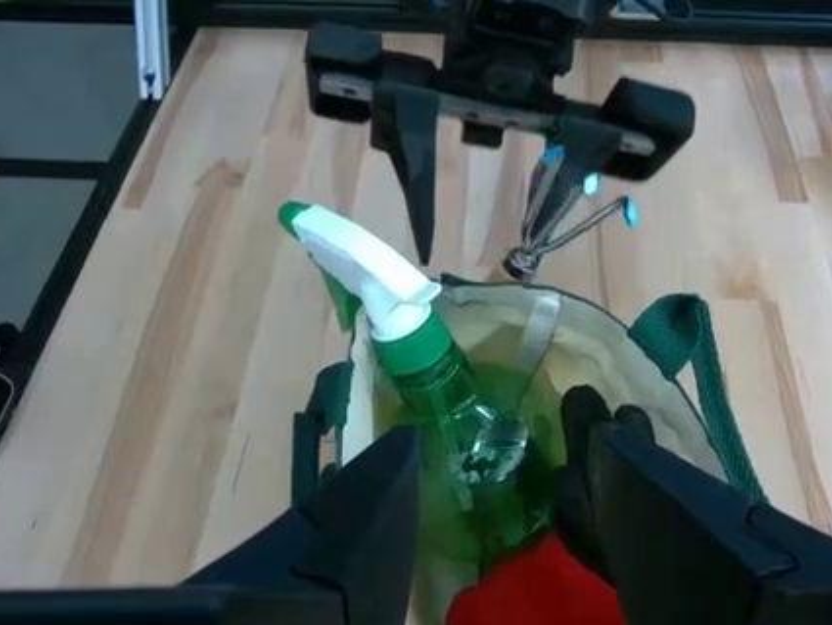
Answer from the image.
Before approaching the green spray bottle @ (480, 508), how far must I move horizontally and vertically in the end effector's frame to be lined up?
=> left by 0.1 cm and down by 10.4 cm
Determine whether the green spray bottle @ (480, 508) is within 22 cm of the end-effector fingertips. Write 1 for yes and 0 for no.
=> 1
